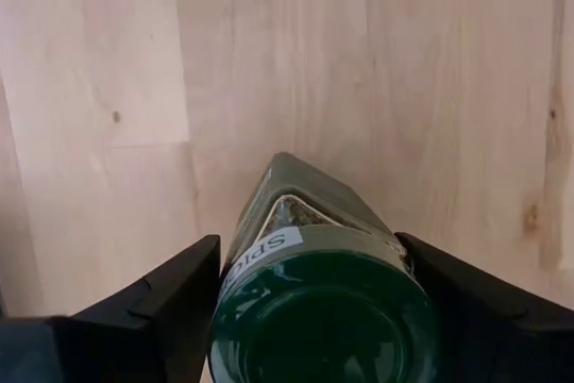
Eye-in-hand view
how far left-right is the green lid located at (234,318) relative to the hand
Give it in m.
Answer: left: 0.017 m
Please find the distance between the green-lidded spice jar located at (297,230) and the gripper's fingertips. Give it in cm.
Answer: approx. 4.1 cm
